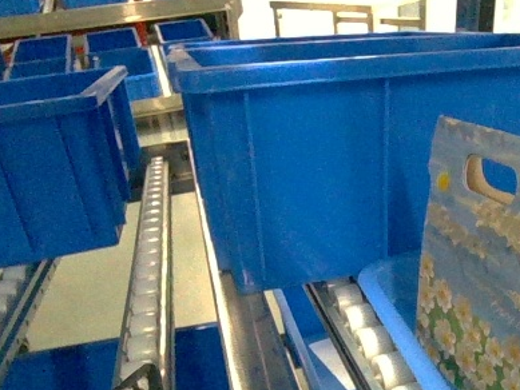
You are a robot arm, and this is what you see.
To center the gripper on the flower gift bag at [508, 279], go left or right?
Hmm, right.

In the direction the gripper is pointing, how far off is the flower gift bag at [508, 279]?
The flower gift bag at [508, 279] is 0.144 m ahead.

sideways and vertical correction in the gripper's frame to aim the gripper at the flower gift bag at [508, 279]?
To line the gripper up with the flower gift bag at [508, 279] in its own frame, it should move 0.074 m right and 0.071 m down.

